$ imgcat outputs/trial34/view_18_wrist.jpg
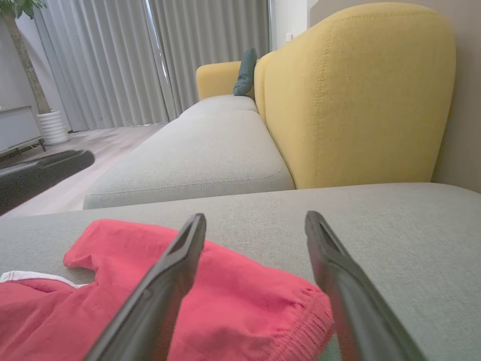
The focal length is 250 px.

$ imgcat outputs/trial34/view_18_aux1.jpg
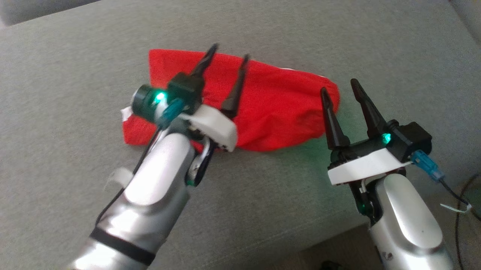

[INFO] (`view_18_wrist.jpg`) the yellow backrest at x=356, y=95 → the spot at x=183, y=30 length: 11.8 ft
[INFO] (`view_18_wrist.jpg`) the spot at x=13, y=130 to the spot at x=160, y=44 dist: 6.7 ft
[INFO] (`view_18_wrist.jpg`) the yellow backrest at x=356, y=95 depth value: 1.6 ft
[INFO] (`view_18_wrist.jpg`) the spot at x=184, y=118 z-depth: 4.9 ft
